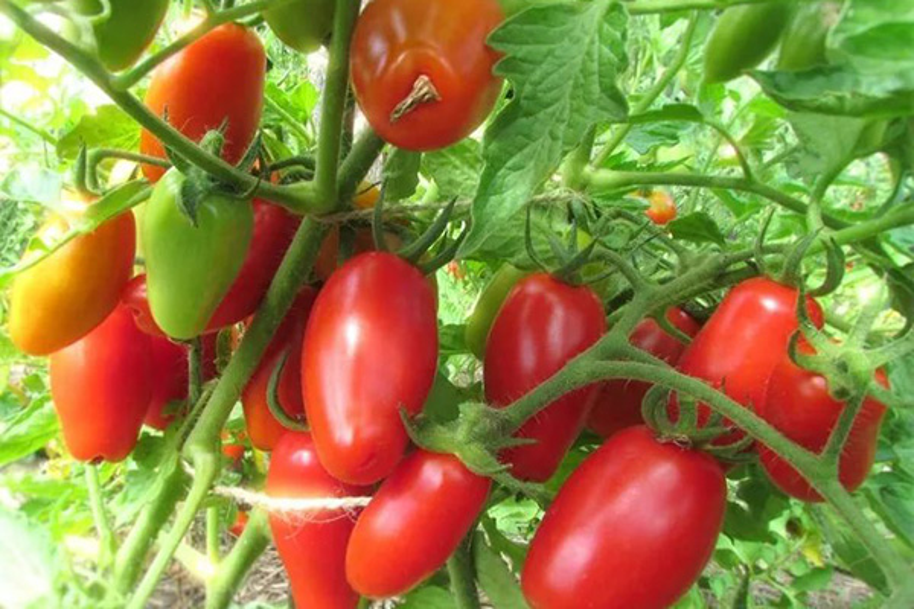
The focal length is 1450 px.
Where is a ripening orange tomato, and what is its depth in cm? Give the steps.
Position in the image: (72, 285)
Endpoints: (19, 347), (131, 213)
Size in the image = sqrt((131 - 19)^2 + (347 - 213)^2) = 175 px
Real size ≈ 5.8 cm
Depth = focal length * real size / size in the image = 1450 * 5.8 / 175 = 48.1 cm
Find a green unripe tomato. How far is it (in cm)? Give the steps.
Position in the image: (192, 255)
Endpoints: (180, 338), (186, 178)
Size in the image = sqrt((186 - 180)^2 + (338 - 178)^2) = 160 px
Real size ≈ 4.9 cm
Depth = focal length * real size / size in the image = 1450 * 4.9 / 160 = 44.4 cm
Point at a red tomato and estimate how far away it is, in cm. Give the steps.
Position in the image: (369, 363)
Endpoints: (351, 481), (384, 253)
Size in the image = sqrt((384 - 351)^2 + (481 - 253)^2) = 230 px
Real size ≈ 7.0 cm
Depth = focal length * real size / size in the image = 1450 * 7.0 / 230 = 44.1 cm
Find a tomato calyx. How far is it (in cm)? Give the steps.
Position in the image: (476, 443)
Endpoints: (401, 410), (549, 494)
Size in the image = sqrt((549 - 401)^2 + (494 - 410)^2) = 170 px
Real size ≈ 5.1 cm
Depth = focal length * real size / size in the image = 1450 * 5.1 / 170 = 43.5 cm
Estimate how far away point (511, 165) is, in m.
0.40
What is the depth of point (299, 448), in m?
0.48
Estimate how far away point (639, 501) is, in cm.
43.3
